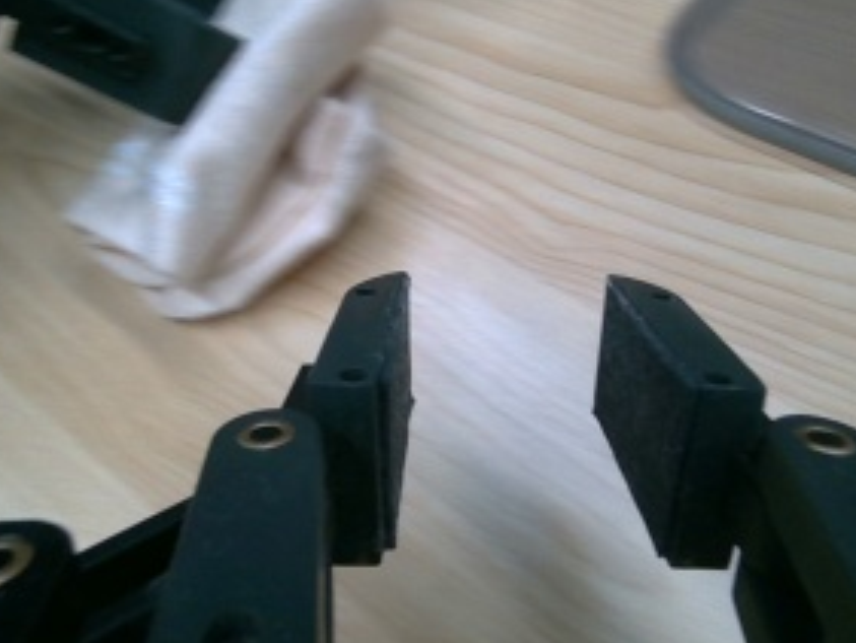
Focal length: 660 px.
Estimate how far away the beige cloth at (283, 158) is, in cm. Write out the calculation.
Actual size ≈ 4.0 cm
Endpoints: (205, 99), (351, 209)
Apparent size = sqrt((351 - 205)^2 + (209 - 99)^2) = 183 px
Distance from the camera = focal length * actual size / apparent size = 660 * 4.0 / 183 = 14.4 cm
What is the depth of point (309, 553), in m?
0.049
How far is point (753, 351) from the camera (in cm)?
14.4
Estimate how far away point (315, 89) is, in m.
0.153
